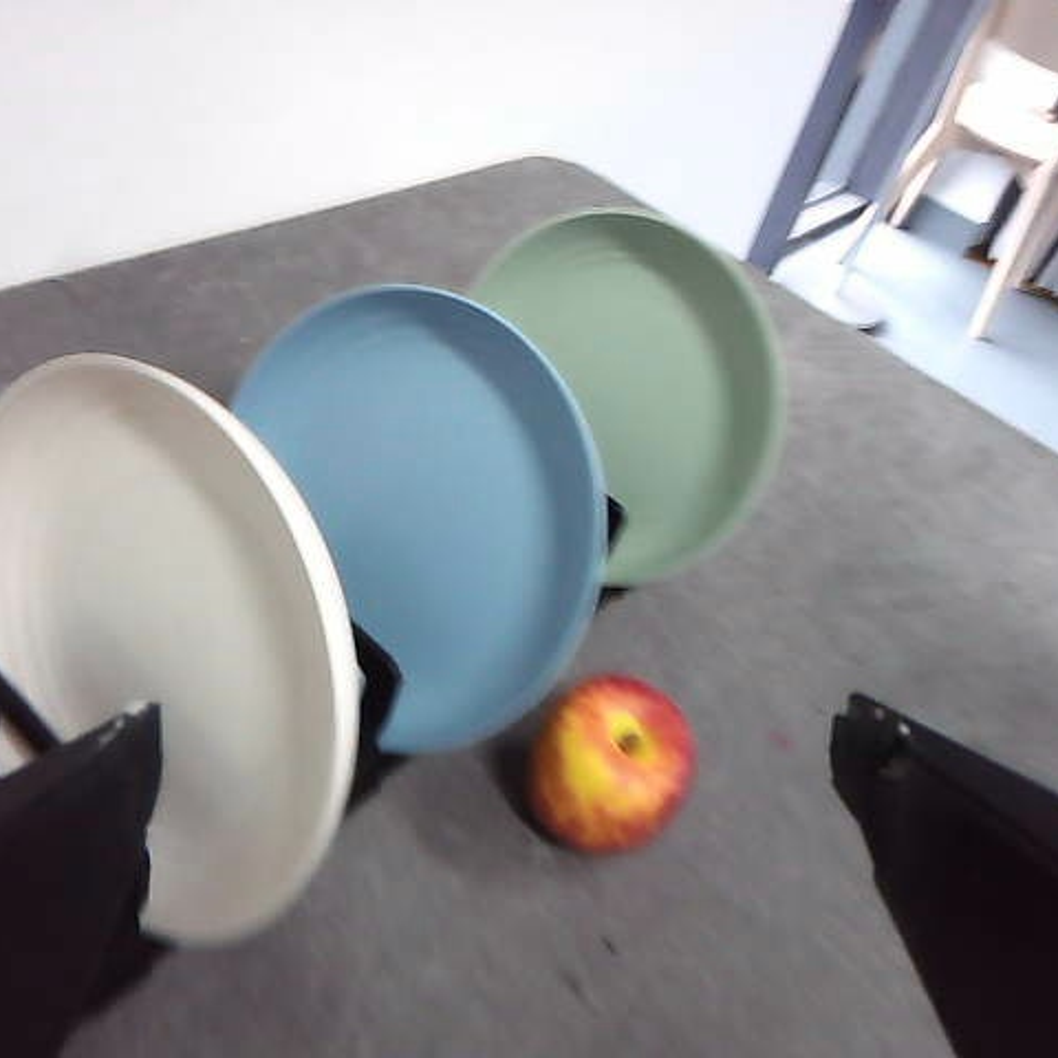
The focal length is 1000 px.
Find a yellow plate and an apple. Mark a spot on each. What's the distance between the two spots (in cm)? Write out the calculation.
Yellow plate: at (115, 598), depth ≈ 38.3 cm
Apple: at (613, 763), depth ≈ 42.9 cm
Gap across the image ≈ 20.9 cm
Depth gap = 42.9 - 38.3 = 4.6 cm
Total distance = √(gap across the image² + depth gap²) = √(20.9² + 4.6²) = 21.4 cm
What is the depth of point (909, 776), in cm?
11.4
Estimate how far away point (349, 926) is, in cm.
41.5
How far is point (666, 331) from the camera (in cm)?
54.2
